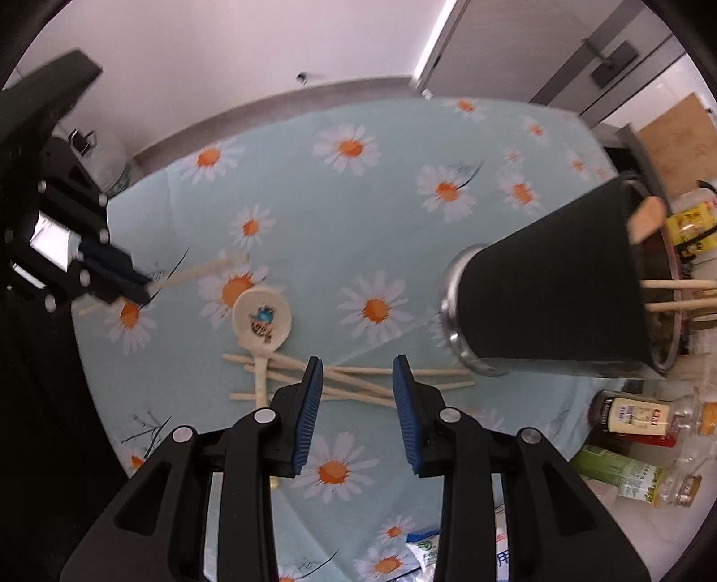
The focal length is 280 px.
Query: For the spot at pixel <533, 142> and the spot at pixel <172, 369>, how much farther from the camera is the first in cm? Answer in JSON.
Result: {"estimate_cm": 10.9}
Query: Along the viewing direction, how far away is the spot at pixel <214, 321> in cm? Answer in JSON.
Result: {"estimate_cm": 18.4}
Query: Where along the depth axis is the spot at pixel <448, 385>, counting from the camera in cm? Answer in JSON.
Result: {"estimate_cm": 20.2}
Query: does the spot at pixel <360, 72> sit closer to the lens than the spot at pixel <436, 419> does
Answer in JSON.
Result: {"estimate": false}
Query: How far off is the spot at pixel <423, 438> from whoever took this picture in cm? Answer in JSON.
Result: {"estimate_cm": 7.2}
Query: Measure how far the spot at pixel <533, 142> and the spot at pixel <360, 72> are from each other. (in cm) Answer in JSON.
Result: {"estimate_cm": 143.1}
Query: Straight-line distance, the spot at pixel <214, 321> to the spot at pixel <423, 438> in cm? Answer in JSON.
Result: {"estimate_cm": 16.9}
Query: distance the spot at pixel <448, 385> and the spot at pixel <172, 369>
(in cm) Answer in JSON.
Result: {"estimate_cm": 21.8}
